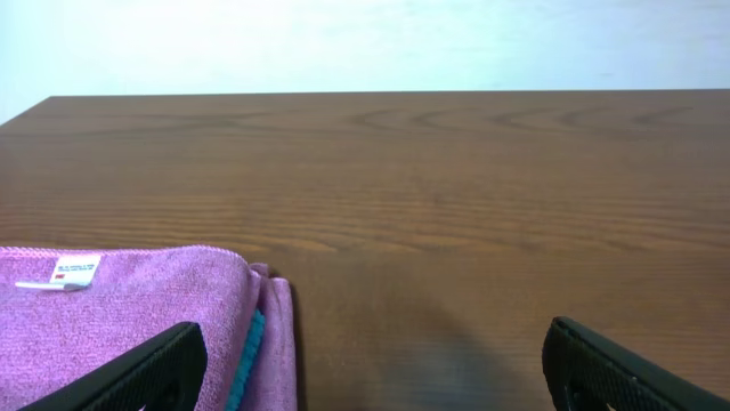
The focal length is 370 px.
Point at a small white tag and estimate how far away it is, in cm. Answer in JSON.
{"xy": [74, 270], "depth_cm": 20.0}
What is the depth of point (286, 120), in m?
0.529
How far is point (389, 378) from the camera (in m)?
0.238
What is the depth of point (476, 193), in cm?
38.6
